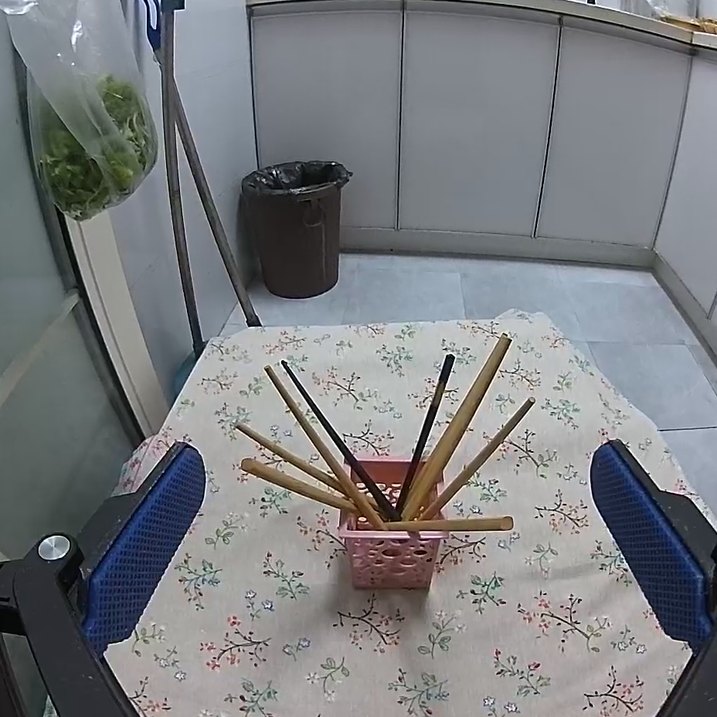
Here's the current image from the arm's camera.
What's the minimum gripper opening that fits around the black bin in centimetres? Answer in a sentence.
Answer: My estimate is 23.1 centimetres.
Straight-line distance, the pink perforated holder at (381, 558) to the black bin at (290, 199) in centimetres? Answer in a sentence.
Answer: The distance is about 89.5 centimetres.
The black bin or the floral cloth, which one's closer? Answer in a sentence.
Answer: The floral cloth is nearer.
